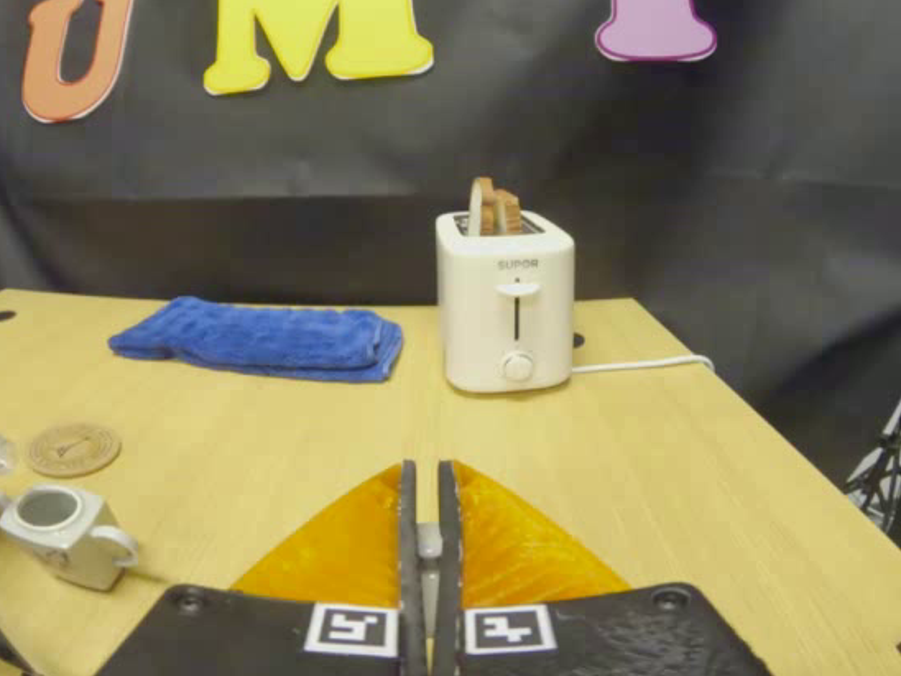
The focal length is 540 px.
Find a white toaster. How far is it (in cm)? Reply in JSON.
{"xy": [503, 273], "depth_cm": 46.7}
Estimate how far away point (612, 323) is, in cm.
65.0
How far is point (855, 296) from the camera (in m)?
0.576
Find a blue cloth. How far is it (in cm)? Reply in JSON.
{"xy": [300, 344], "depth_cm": 60.6}
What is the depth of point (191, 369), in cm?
57.8
